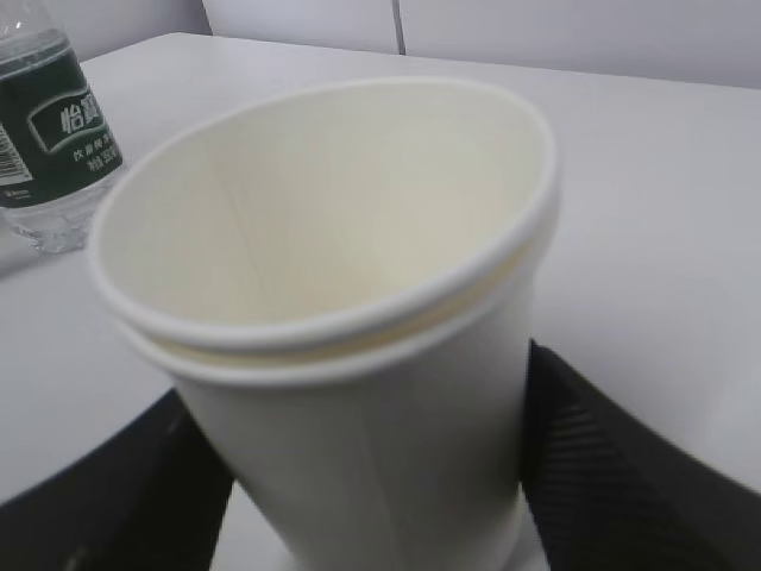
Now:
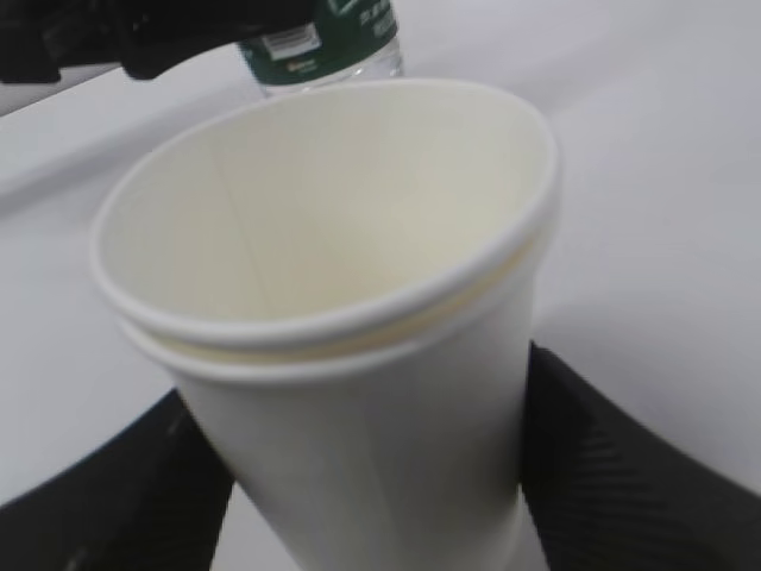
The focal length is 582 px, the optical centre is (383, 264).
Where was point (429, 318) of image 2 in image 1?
moved
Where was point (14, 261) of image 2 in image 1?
out of view
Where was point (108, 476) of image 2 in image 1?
on the gripper
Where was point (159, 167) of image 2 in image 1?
moved
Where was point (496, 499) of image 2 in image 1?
on the gripper
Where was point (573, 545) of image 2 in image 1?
on the gripper
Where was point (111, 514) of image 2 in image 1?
on the gripper
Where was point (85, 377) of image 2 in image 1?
out of view
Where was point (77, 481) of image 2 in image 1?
on the gripper
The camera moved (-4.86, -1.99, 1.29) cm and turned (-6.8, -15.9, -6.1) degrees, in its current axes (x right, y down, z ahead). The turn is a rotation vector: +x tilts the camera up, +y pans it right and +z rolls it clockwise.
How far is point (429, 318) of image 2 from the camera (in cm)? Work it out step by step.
Match in image 1: it moved, so can't triangulate
Depth by eye: about 6.8 cm
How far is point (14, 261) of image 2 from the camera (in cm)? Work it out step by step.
Match in image 1: out of view, so can't triangulate
Depth by eye: about 34.5 cm
